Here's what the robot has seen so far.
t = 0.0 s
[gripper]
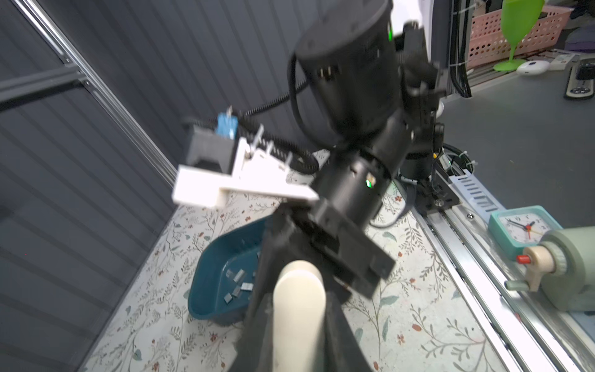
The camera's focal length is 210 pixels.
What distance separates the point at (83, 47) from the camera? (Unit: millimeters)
581 mm
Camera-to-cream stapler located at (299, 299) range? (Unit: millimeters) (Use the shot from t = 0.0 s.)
83 mm
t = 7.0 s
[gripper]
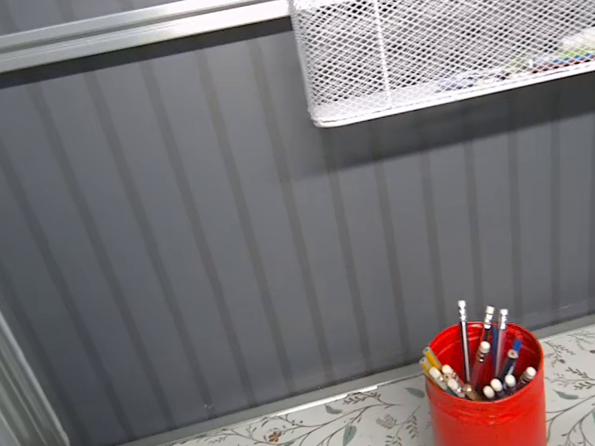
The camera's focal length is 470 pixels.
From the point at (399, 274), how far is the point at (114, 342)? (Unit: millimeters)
372 mm
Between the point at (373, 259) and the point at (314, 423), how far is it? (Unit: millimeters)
205 mm
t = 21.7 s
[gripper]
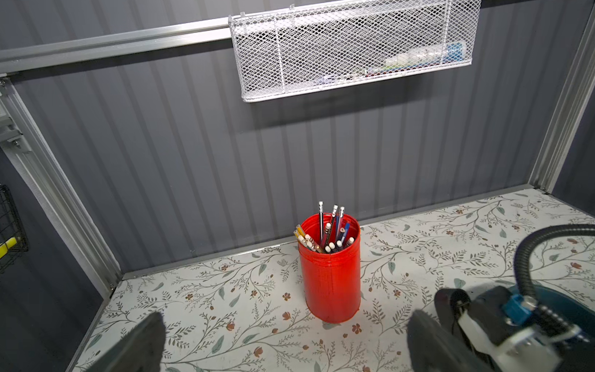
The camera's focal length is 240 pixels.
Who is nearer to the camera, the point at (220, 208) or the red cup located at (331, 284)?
the red cup located at (331, 284)
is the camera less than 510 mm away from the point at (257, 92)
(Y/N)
Y
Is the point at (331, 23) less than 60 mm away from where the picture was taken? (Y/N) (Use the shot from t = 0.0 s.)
N
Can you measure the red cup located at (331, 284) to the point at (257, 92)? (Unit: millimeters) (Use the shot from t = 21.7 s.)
309 mm
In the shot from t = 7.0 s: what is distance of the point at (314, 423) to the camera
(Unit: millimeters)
597 mm
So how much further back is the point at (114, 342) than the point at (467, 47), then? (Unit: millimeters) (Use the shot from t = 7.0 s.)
231 mm
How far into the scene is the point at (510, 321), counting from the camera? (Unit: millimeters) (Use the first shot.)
251 mm
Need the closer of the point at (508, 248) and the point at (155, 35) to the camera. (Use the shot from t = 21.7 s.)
the point at (155, 35)
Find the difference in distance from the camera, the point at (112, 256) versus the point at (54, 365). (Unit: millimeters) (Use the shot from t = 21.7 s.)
160 mm
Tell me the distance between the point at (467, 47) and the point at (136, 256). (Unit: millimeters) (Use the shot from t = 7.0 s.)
431 mm
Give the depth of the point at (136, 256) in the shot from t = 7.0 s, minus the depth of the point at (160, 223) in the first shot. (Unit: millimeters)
-144 mm
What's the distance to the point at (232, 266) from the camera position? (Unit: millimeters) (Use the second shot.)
602 mm
